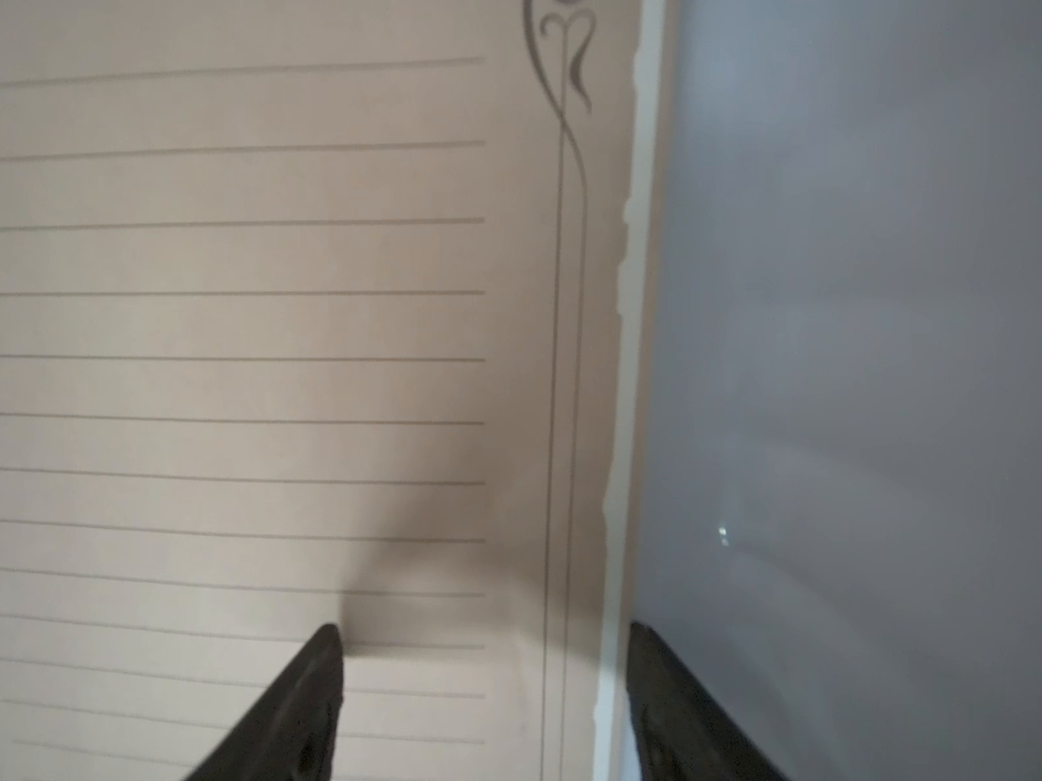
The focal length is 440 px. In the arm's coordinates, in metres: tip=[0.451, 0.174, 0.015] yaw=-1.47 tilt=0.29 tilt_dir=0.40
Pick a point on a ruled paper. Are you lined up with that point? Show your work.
Ruled paper: at (249, 239)
Where the gripper would land: (483, 643)
Offset right in the image ~ -0.043 m
Offset up in the image ~ 0.078 m
Image right, in the arm's axes = (cos(yaw), sin(yaw)) = (cos(-1.47), sin(-1.47)) = (0.101, -0.995)
Image up, in the arm's axes = (-sin(yaw), cos(yaw)) = (0.995, 0.101)
Move = offset right * image right + offset up * image up = -0.043 * (0.101, -0.995) + 0.078 * (0.995, 0.101) = (0.073, 0.051) m
Goal = tip + move = (0.451, 0.174) + (0.073, 0.051) = (0.524, 0.225) m
Length of the move = sqrt(0.073**2 + 0.051**2) = 0.089 m
Lined up (within 0.02 m)? 0.089 >= 0.02, so no
